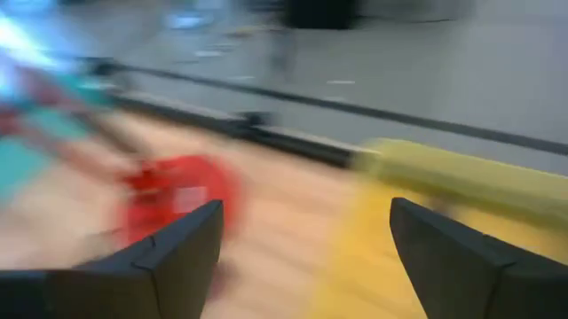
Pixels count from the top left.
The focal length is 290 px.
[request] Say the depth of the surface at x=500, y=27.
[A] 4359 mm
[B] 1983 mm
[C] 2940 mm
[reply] [B]
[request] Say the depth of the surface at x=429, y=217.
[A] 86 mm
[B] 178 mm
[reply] [A]
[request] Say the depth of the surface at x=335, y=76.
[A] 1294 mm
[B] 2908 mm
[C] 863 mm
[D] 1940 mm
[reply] [D]
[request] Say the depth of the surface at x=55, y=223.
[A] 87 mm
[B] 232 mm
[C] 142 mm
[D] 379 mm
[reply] [D]
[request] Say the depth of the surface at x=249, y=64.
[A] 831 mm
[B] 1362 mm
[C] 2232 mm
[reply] [C]
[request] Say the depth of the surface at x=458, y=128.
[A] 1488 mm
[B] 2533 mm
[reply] [A]
